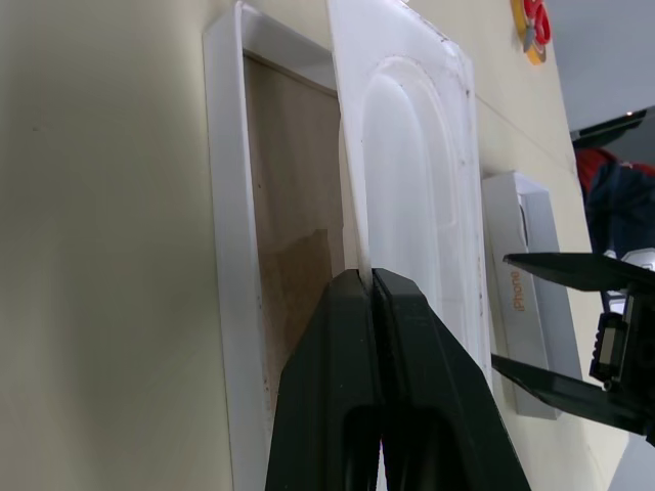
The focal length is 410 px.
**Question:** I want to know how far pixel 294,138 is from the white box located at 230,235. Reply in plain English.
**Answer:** My estimate is 59 millimeters.

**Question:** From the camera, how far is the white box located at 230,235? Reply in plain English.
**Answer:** I'd say 130 millimeters.

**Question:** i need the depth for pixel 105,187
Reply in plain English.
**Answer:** Depth: 111 millimeters.

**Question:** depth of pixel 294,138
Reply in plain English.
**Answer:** About 168 millimeters from the camera.

